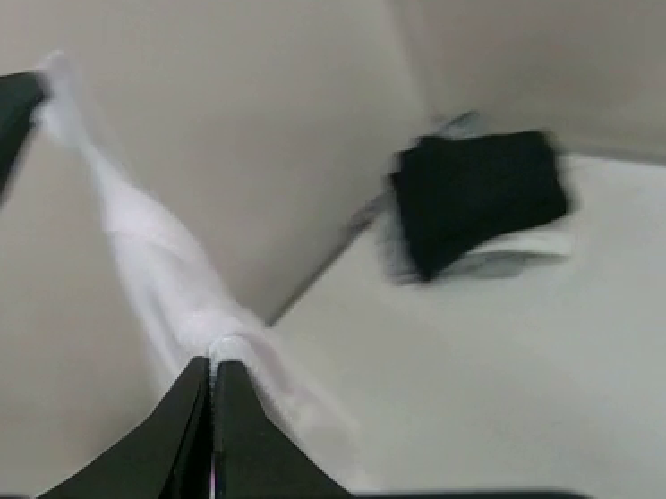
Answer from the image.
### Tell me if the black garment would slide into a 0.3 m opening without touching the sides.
Yes.

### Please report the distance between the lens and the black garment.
Approximately 0.807 m.

